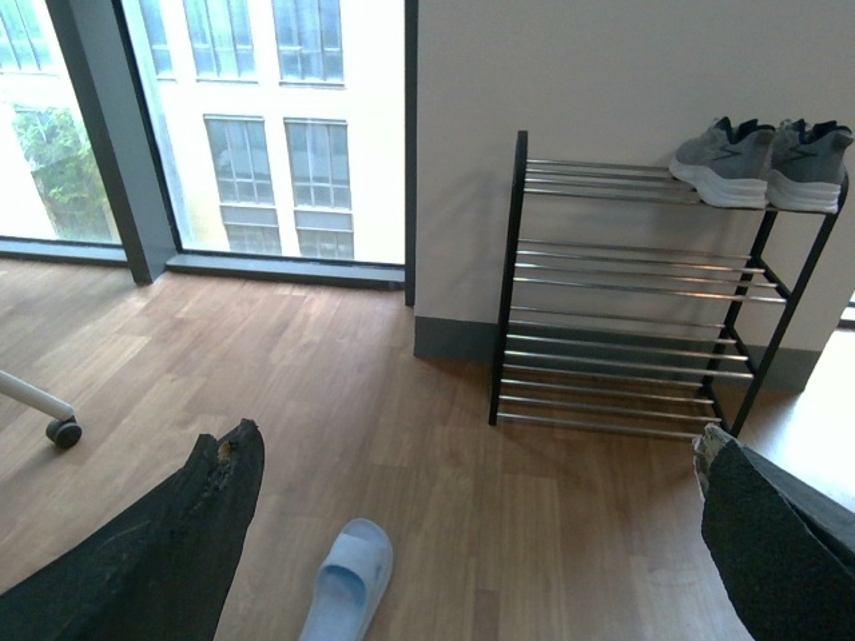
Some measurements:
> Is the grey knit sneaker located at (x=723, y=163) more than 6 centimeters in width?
Yes.
